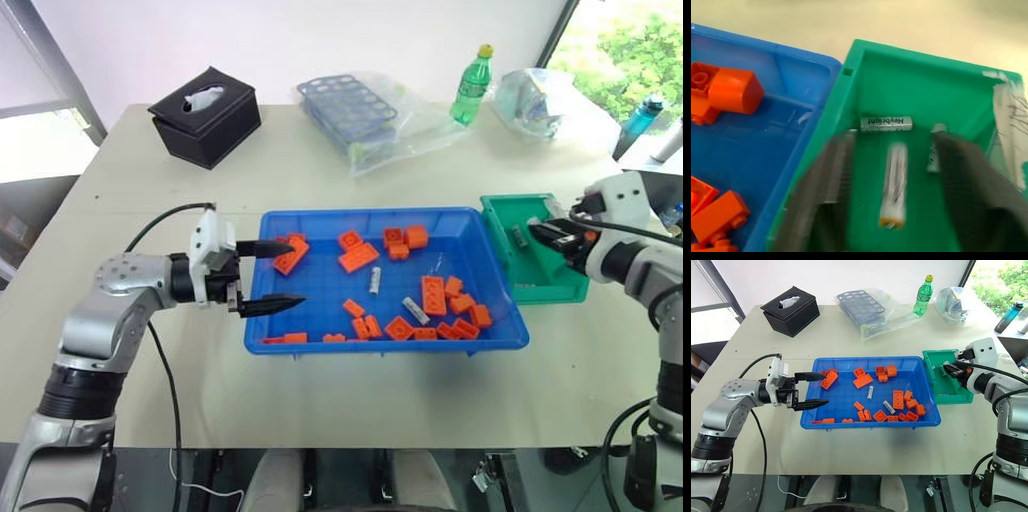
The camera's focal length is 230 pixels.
How far into the scene is the surface at [761, 130], counting from the camera? Tell me briefly. -> 20.8 cm.
Give the depth of the battery @ [892, 184] relative to the camera. Tell me briefly. -> The depth is 16.9 cm.
what depth is the surface at [842, 94] at
Tell me briefly. -> Estimated at 15.0 cm.
If I drew a straight line from the battery @ [892, 184] to the surface at [983, 172], how long would it be? Tell me briefly. -> Looks like 10.6 cm.
Order the surface at [1004, 117] and the surface at [983, 172] by distance to the camera: which is closest? Tell me briefly. -> the surface at [983, 172]
So how far away from us is the surface at [778, 117] in this picture? Tell me briefly. -> 21.6 cm or so.
So how far away from us is the surface at [1016, 91] in this picture? Tell me briefly. -> It's about 15.0 cm away.
Is the surface at [898, 212] more than 40 cm from where the picture was taken? Reply YES or NO. -> NO
